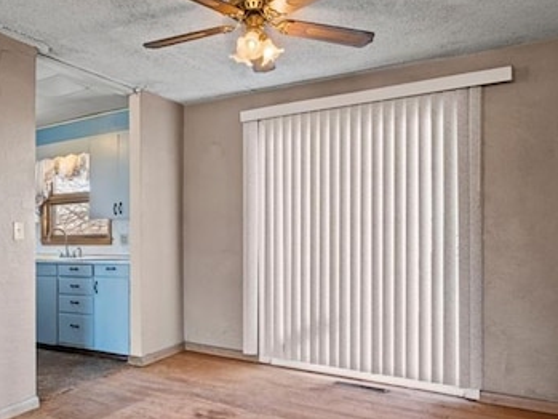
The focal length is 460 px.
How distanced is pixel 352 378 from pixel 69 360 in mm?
2524

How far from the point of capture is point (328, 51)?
3304 mm

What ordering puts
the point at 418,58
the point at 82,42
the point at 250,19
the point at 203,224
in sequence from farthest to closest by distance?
the point at 203,224
the point at 418,58
the point at 82,42
the point at 250,19

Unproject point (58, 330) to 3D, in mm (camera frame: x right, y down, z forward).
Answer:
(-2204, 1205, 4246)

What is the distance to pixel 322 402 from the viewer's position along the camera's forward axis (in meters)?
3.17

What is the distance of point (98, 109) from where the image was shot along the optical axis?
15.3 ft

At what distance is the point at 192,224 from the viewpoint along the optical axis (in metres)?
4.41

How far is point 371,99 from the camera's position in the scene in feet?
12.0

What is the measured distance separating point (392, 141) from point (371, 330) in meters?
1.44

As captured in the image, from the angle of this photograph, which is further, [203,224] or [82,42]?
[203,224]

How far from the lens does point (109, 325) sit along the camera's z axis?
397 centimetres

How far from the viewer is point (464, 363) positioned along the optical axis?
3.36 m

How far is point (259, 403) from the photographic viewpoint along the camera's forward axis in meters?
3.09

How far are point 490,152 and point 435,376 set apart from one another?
1615 mm

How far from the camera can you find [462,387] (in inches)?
133

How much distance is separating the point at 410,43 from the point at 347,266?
165cm

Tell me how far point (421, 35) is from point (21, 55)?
258cm

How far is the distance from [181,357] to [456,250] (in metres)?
2.52

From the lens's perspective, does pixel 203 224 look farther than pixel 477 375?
Yes

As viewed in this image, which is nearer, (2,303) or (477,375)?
(2,303)

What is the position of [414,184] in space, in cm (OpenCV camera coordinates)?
(96, -17, 355)

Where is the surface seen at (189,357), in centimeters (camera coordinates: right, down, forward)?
(-85, 139, 417)

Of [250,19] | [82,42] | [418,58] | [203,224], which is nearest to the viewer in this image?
[250,19]
